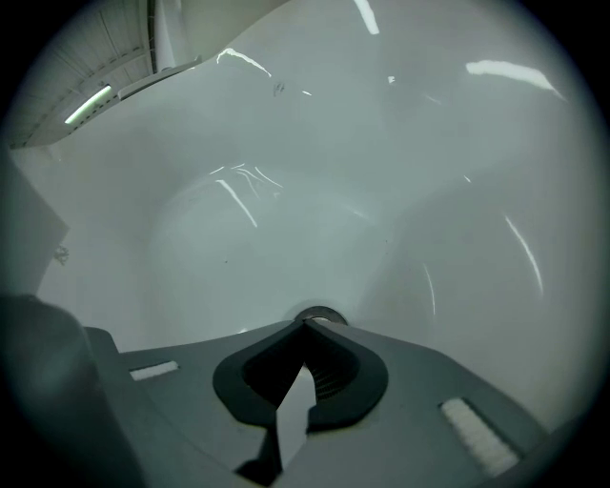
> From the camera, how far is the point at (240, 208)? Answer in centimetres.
30 cm
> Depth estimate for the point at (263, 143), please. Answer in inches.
13 in
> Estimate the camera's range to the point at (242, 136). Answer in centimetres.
36 cm
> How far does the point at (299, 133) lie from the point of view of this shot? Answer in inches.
10 in
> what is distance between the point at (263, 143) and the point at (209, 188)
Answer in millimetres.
233 mm
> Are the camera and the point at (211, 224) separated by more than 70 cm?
nope
